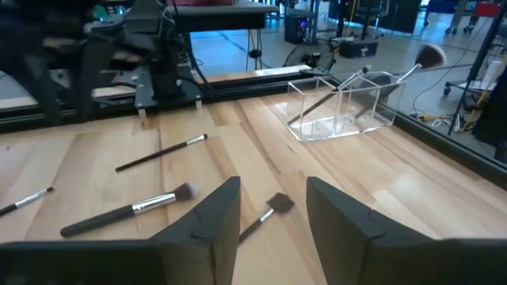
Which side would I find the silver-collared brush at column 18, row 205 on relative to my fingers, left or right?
Left

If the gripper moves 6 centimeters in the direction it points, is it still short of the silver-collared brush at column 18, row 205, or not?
Yes

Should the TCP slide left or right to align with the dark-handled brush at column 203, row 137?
Left

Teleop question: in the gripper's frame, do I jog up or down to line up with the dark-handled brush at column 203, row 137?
Down

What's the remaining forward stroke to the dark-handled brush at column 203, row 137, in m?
Around 0.298 meters

